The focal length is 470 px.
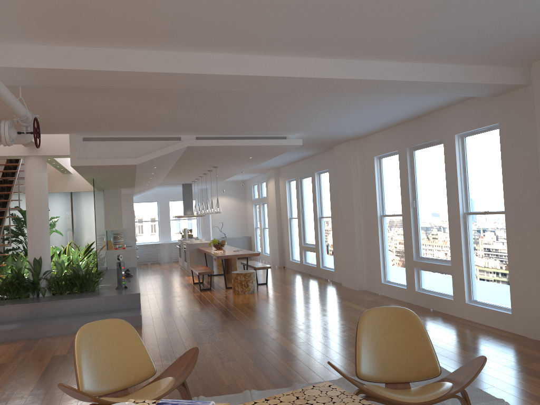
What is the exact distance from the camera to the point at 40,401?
3900 mm

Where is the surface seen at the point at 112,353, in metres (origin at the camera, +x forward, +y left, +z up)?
(3.35, 1.13, -1.08)

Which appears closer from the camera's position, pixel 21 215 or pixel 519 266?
pixel 519 266

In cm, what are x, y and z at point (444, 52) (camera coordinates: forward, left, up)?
(414, -155, 133)

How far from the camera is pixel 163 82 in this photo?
3.99 m

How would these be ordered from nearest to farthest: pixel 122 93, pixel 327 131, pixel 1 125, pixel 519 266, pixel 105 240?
pixel 1 125
pixel 122 93
pixel 519 266
pixel 327 131
pixel 105 240

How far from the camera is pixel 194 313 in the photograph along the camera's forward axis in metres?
7.17

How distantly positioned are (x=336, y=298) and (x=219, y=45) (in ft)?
17.0

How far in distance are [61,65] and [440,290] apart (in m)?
5.41

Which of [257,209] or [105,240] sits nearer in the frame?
[105,240]

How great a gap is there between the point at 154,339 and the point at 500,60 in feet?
16.0

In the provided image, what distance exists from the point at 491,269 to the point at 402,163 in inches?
85.4

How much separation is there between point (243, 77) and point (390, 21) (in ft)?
4.16

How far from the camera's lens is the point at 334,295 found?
8103mm

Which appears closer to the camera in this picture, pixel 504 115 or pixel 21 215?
pixel 504 115

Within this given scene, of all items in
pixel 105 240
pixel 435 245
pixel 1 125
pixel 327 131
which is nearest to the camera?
pixel 1 125

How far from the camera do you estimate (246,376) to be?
423 cm

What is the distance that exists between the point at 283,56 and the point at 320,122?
2.66 metres

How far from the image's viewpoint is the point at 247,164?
387 inches

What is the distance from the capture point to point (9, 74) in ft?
11.7

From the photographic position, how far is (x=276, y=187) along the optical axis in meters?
13.0

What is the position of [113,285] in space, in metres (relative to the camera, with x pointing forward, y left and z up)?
(8.18, 2.74, -1.44)

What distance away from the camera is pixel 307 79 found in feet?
13.6
